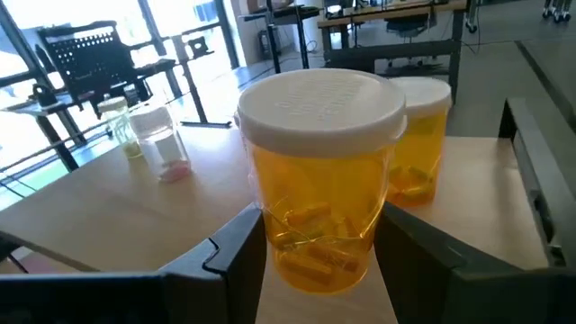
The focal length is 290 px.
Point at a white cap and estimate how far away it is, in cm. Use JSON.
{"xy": [319, 112], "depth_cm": 7.5}
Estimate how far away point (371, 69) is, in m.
2.58
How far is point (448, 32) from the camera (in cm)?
290.9
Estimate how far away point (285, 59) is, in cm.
464.7
